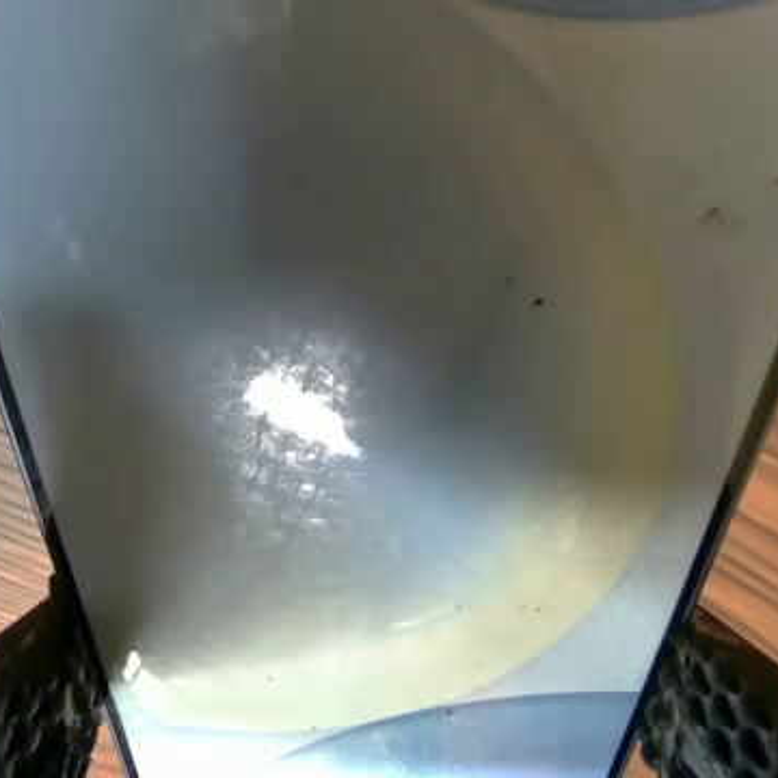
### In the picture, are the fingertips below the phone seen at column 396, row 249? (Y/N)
Y

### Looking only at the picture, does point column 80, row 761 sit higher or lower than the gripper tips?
lower

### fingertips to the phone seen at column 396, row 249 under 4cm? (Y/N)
N

